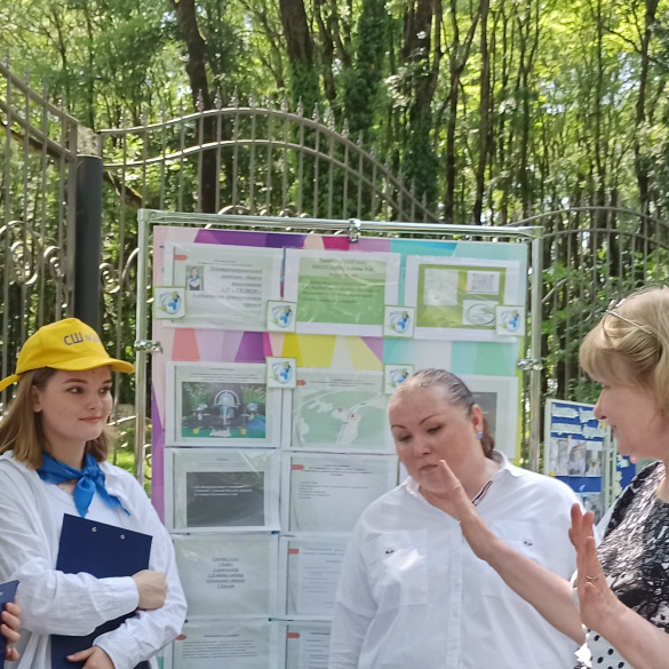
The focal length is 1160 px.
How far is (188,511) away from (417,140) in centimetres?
823

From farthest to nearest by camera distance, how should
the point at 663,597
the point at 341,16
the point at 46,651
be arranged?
the point at 341,16, the point at 46,651, the point at 663,597

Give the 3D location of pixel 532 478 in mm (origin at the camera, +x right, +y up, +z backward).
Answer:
(484, -358, -2906)

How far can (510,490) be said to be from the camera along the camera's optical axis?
2874mm

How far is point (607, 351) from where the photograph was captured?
82.2 inches

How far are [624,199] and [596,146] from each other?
1296mm

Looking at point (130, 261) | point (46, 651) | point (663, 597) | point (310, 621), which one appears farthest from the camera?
point (130, 261)

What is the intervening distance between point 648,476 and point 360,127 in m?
9.31

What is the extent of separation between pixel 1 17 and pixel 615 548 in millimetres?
12769

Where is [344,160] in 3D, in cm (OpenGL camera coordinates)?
(4, 75, -522)

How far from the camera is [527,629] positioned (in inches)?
111

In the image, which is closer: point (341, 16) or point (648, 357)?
point (648, 357)

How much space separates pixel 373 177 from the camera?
17.8 ft

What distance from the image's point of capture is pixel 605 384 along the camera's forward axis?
2165mm

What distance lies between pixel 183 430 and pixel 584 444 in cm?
290

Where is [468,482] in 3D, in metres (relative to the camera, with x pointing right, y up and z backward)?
(0.33, -0.36, -2.88)

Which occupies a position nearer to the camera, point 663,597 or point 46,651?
point 663,597

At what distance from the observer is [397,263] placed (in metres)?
3.81

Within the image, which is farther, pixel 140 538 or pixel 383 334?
pixel 383 334

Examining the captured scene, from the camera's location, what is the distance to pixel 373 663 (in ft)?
9.26

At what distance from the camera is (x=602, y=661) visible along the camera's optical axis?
2008 millimetres

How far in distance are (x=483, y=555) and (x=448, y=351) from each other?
1.55m

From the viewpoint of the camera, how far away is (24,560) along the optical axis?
2590 millimetres
